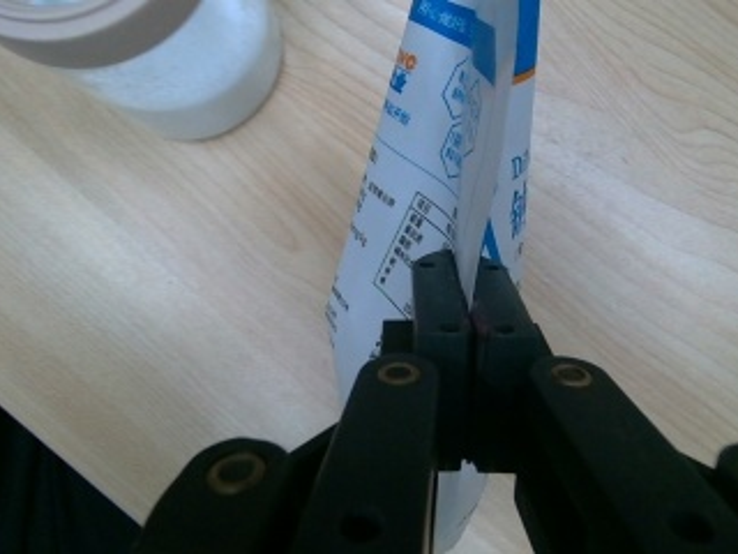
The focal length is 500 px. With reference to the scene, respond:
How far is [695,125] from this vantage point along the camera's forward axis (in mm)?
209

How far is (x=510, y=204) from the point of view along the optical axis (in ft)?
0.382

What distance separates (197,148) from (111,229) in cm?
5.1

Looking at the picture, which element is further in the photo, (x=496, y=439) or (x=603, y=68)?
(x=603, y=68)

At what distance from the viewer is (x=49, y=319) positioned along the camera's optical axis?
0.229 metres

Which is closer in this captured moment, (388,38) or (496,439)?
(496,439)

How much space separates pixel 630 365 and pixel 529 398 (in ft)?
0.545

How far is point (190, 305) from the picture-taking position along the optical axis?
0.735ft

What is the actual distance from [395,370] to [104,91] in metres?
0.150

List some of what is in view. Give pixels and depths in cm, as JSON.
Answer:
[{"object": "pouch", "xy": [432, 197], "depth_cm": 13.1}, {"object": "jar", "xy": [176, 70], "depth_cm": 16.4}]

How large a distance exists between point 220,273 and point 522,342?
0.171 metres

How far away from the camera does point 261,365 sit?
221 millimetres

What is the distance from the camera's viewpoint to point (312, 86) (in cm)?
22.1

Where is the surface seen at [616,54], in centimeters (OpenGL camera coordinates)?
(11.0, 9.8, -21.2)

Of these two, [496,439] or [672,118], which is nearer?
[496,439]

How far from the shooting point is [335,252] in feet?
0.722

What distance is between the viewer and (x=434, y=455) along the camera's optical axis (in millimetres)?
62

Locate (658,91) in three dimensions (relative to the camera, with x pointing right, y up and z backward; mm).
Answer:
(128, 82, -210)
